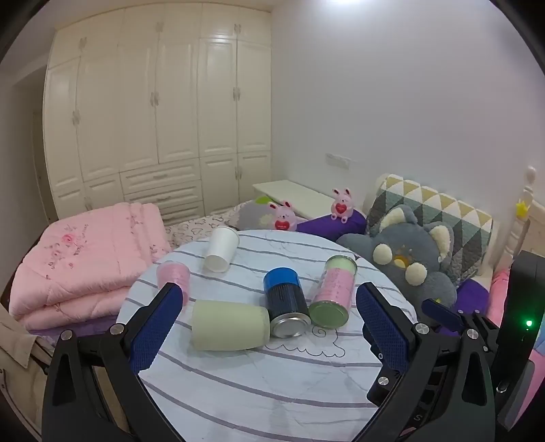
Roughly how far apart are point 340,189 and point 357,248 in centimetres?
72.8

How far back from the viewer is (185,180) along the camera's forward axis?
185.9cm

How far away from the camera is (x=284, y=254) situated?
1.628 feet

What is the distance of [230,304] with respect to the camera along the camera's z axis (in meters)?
0.276

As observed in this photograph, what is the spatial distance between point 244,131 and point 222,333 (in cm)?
203.7

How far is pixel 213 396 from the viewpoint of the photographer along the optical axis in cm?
19.4

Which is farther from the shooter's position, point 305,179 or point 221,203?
point 221,203

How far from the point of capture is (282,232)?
1.944 feet

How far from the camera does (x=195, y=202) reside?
78.21 inches

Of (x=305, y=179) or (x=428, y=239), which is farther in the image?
(x=305, y=179)

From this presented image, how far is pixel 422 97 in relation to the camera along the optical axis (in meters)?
0.730

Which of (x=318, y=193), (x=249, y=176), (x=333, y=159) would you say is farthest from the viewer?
(x=249, y=176)

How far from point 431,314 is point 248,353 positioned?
246 mm

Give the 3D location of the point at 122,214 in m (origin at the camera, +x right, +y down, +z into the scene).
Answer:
(-0.938, -0.064, 1.117)

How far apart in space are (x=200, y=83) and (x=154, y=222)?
1.343 meters

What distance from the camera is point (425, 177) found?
87.8cm

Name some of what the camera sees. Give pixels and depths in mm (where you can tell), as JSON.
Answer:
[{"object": "white paper cup", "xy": [221, 249], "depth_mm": 428}, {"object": "striped cloth", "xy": [259, 381], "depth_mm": 222}, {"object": "grey plush toy", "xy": [409, 262], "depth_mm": 691}, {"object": "folded pink quilt", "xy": [85, 258]}, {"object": "pale green cup", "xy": [229, 325], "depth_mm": 249}, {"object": "pink cup", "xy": [173, 274], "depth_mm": 341}]

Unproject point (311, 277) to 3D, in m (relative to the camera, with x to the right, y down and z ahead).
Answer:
(0.091, 0.111, 0.423)
